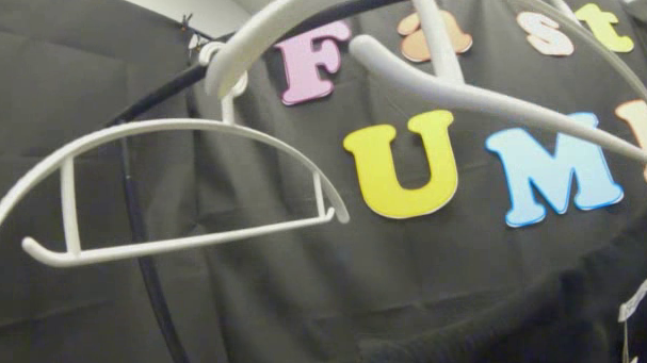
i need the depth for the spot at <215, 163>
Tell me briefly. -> Looks like 1039 mm.
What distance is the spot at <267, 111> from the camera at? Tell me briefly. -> Depth: 1067 mm.
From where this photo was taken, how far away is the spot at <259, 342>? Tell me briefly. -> 859 mm from the camera.
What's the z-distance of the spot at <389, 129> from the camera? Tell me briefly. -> Looks like 949 mm.
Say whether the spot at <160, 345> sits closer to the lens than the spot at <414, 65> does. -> yes
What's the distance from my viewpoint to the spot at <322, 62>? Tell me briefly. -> It's 1051 mm away.
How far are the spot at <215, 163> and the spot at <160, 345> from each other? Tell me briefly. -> Best guess: 633 mm.
